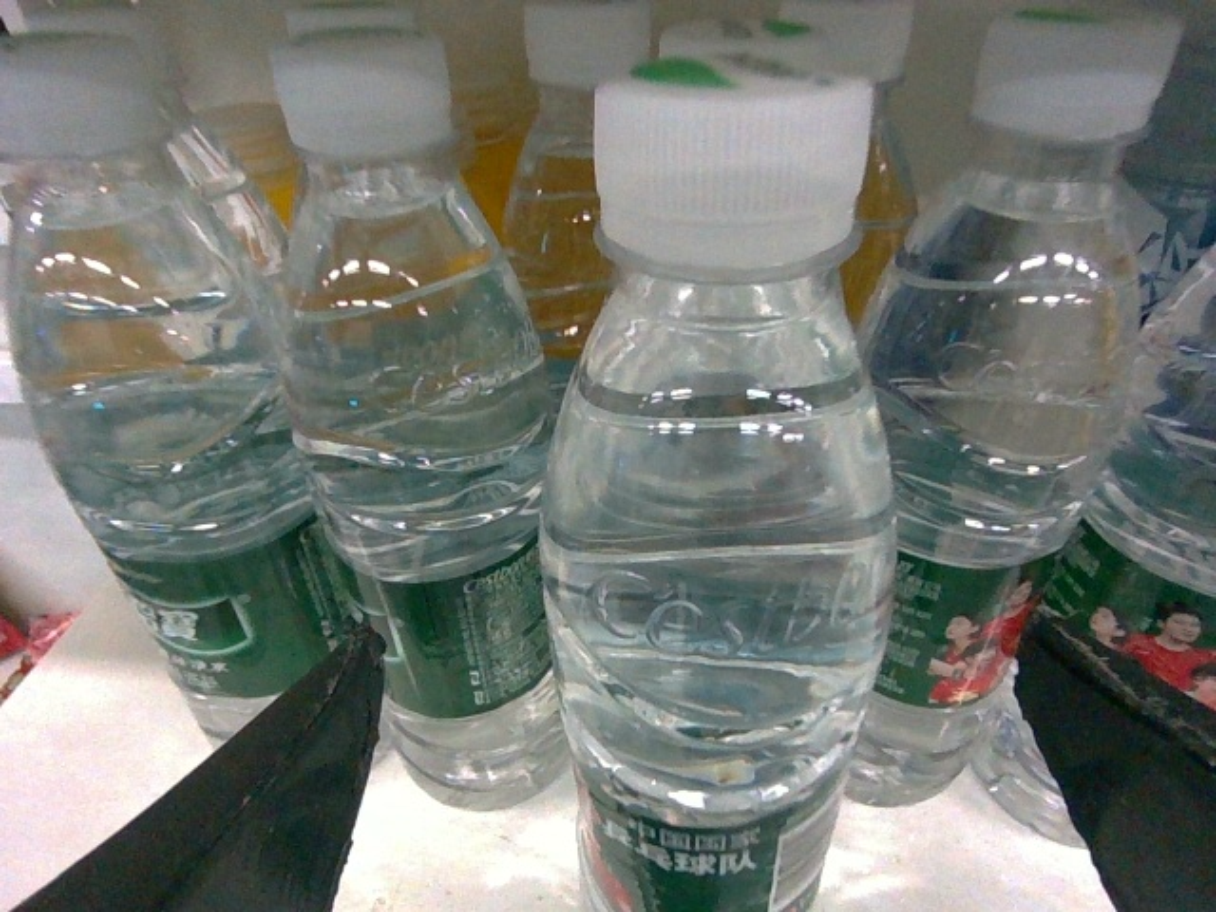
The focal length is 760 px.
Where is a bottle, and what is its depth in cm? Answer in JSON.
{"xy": [719, 531], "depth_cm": 10.2}
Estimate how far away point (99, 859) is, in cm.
6.3
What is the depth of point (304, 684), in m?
0.09
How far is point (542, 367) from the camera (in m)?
0.18
